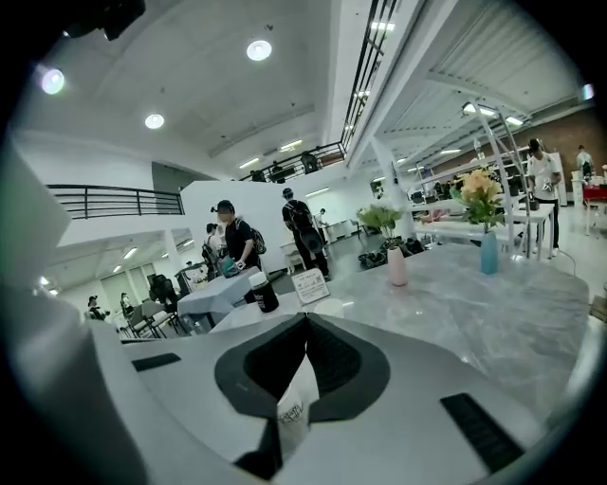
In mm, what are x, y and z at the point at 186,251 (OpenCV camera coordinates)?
(-3714, 225, 3619)

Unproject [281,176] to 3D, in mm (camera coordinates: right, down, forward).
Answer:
(-956, -2470, 4887)

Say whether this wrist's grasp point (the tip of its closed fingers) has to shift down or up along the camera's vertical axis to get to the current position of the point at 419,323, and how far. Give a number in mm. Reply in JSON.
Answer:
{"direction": "down", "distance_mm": 126}

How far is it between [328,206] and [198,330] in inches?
197.49

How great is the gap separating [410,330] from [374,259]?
2.258m

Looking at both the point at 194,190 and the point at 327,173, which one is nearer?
the point at 194,190

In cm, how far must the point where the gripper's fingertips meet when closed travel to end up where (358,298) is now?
40.2

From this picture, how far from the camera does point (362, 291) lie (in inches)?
18.86

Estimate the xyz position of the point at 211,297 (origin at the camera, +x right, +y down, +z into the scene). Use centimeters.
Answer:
(-79.0, 44.6, 101.5)

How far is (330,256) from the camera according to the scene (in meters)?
3.830

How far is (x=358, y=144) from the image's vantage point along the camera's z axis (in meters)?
3.090

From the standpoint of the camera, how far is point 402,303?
336 millimetres

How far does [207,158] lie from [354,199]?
6.042 m

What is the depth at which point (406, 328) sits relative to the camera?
0.256m

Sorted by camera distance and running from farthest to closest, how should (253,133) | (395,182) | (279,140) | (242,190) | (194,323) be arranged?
(279,140) > (253,133) > (242,190) > (395,182) > (194,323)

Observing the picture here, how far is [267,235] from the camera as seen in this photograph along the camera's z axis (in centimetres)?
347.7

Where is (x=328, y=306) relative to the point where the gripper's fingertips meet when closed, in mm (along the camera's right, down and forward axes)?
(61, 106, 238)

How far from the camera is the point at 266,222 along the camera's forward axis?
347.5cm

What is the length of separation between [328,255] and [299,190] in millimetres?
1937

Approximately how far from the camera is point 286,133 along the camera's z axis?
182.07 inches

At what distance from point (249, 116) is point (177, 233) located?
14.227 feet

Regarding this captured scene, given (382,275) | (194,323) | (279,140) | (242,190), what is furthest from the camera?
(279,140)

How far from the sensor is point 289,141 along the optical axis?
16.275 feet

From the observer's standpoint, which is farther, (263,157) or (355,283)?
(263,157)

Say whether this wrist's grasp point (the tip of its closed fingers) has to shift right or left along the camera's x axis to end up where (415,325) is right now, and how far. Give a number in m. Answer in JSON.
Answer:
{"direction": "right", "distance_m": 0.250}

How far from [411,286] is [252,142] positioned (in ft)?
21.252
